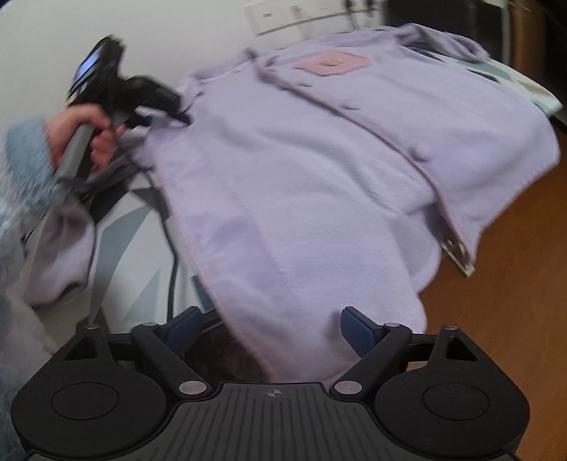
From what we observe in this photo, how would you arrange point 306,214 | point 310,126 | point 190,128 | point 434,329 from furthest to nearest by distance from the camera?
1. point 434,329
2. point 190,128
3. point 310,126
4. point 306,214

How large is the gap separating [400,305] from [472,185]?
166 millimetres

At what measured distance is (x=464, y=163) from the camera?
8.32 inches

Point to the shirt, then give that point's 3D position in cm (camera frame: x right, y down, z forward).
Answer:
(319, 159), at (4.6, -8.6, 24.6)

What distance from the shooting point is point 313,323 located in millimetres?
171

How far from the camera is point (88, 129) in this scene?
0.21 m

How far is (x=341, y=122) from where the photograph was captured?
0.28m

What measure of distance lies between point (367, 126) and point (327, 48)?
355 millimetres

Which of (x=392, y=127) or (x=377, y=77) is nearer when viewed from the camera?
(x=392, y=127)

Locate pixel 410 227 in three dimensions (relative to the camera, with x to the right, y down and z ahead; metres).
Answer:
(0.118, -0.018, 0.206)

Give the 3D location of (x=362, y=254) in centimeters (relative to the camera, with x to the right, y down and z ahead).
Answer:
(6.7, 0.4, 18.9)

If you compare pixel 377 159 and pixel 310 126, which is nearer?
pixel 377 159

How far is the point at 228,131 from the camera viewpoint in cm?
33.2

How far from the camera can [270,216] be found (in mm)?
225

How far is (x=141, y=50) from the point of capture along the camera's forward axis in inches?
17.64

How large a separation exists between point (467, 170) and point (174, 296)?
1.016 feet

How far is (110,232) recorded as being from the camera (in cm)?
30.3

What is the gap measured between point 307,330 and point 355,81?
14.33 inches
